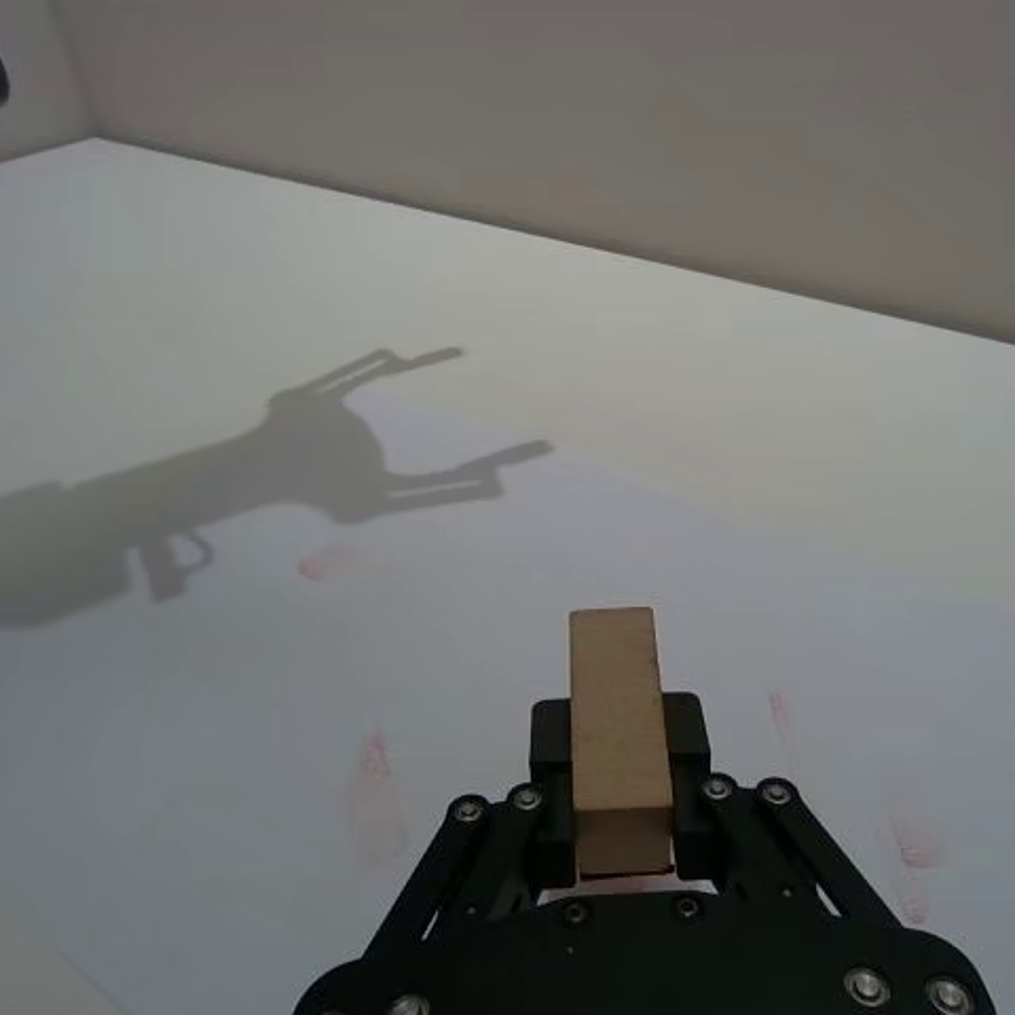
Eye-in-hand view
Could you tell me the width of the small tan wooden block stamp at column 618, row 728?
0.7 inches
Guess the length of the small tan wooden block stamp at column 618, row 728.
2.0 inches
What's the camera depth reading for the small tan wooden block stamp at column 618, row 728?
6.3 inches
